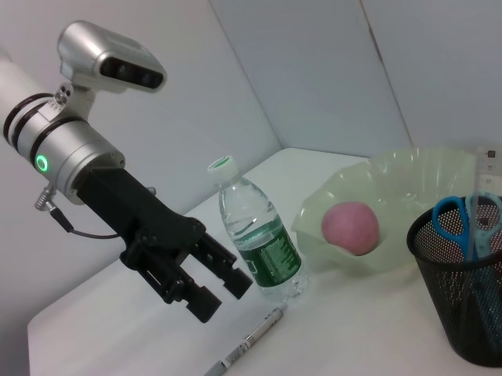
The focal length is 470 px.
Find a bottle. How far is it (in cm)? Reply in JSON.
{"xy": [256, 231], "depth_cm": 50.5}
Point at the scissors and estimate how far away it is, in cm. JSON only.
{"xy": [481, 235], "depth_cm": 35.7}
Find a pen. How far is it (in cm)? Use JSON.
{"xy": [276, 315], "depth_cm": 51.9}
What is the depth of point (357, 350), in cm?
43.4
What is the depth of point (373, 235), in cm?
53.3
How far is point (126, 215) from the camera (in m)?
0.39
